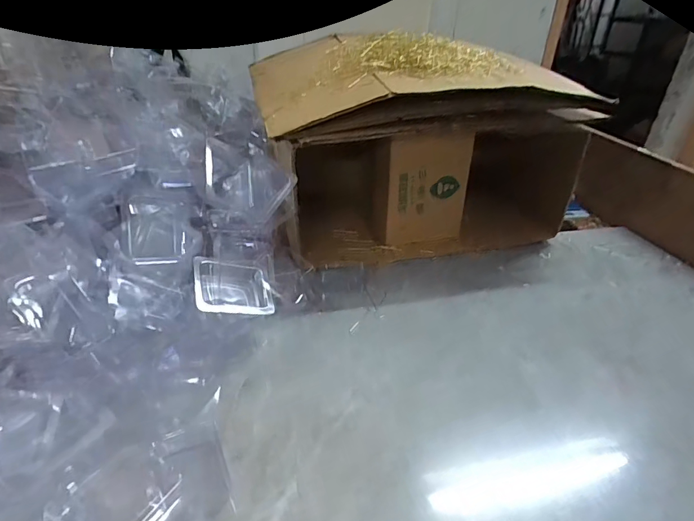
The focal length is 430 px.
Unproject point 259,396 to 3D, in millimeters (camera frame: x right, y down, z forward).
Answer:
(-98, 154, 486)

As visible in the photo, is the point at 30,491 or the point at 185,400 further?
the point at 185,400

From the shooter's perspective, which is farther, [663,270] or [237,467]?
[663,270]

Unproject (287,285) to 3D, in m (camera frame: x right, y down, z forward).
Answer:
(-0.092, 0.039, 0.665)

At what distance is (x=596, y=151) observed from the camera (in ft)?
3.538

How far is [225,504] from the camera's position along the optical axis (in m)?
0.378

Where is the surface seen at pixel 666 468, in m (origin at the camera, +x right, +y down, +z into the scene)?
(0.333, 0.216, 0.447)

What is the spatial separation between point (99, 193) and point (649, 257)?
0.959 meters

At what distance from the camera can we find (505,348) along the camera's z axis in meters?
0.579

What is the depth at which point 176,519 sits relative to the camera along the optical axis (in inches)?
14.34

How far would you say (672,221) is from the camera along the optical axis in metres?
0.916

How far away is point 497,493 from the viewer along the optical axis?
0.399 meters

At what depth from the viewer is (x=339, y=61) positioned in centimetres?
70.4

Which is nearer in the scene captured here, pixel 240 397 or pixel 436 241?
pixel 240 397

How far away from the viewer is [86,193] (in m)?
0.499

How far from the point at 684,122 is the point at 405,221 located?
168.5cm

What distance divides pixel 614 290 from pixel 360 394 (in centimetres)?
50.8

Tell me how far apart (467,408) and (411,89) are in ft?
1.348

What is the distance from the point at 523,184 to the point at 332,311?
0.539 m

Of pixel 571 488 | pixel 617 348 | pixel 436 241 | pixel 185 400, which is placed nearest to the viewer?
pixel 571 488

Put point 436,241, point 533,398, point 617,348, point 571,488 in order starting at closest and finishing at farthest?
point 571,488, point 533,398, point 617,348, point 436,241

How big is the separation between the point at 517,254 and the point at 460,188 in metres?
0.164

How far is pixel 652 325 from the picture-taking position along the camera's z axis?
634 millimetres
